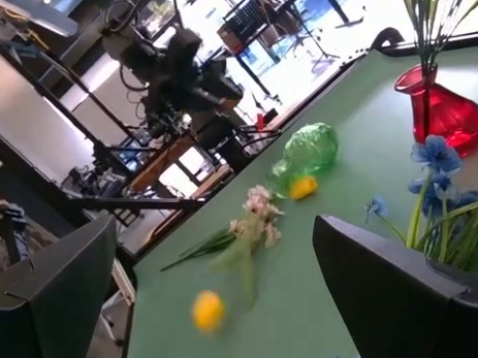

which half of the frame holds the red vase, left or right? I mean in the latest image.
right
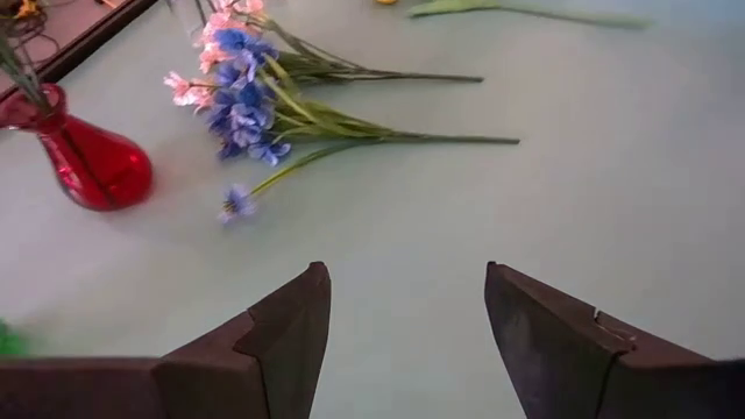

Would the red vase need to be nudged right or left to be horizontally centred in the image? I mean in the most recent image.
right
